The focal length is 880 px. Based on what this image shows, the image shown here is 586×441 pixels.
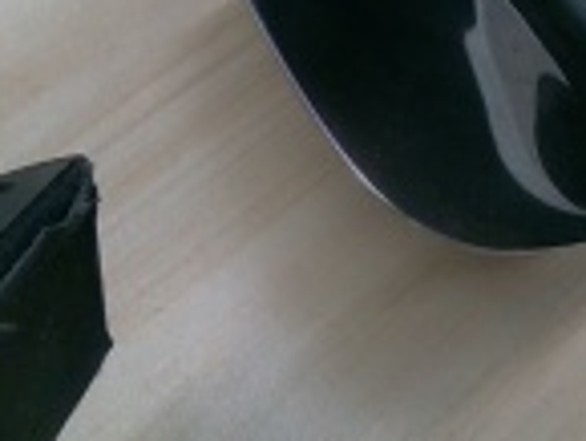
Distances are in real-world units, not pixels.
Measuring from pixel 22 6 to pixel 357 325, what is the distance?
0.306ft

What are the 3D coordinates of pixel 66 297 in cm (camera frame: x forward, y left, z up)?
(9.2, 2.3, -0.8)

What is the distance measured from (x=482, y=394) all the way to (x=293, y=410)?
0.030m

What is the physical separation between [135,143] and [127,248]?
2.1 cm

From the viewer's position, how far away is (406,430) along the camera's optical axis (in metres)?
0.138

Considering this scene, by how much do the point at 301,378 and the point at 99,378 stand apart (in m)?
0.031

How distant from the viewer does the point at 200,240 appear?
0.153 meters

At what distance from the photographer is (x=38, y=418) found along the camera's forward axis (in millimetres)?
87

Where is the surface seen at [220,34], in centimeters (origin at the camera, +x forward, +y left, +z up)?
(17.6, 1.4, 3.7)

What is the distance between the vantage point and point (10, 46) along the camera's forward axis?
17.2 cm

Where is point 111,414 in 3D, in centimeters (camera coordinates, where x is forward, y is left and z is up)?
(13.8, 2.7, -2.9)

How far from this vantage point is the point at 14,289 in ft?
0.268

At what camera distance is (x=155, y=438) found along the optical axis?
0.136 meters

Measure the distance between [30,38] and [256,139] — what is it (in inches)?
1.95

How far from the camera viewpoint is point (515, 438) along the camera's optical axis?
0.453ft

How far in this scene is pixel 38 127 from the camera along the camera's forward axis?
163mm

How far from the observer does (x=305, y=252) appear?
0.153m

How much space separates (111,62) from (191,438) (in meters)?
0.075
